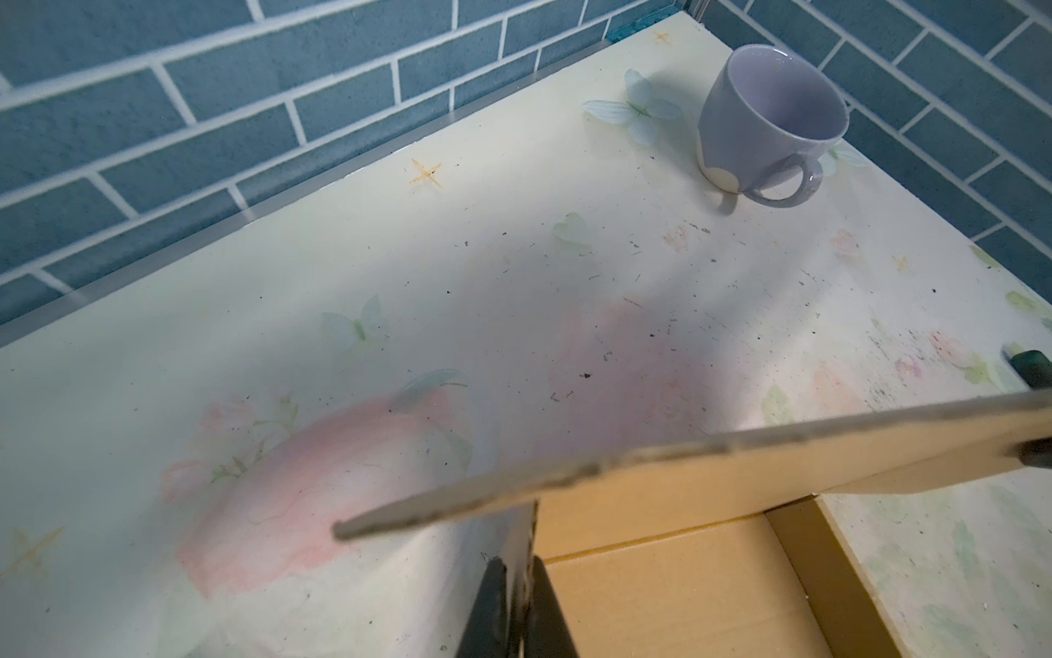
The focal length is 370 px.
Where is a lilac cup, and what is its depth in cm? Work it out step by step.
Location: (765, 147)
Edge pixels: (707, 96), (822, 153)
Span in the image = √((822 − 707)² + (153 − 96)²) = 128 px
Real span ≈ 10.6 cm
Distance = focal length × real span ÷ span in the image = 370 × 10.6 ÷ 128 = 30.6 cm
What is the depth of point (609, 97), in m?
0.409
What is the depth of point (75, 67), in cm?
19.2
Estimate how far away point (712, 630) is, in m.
0.221
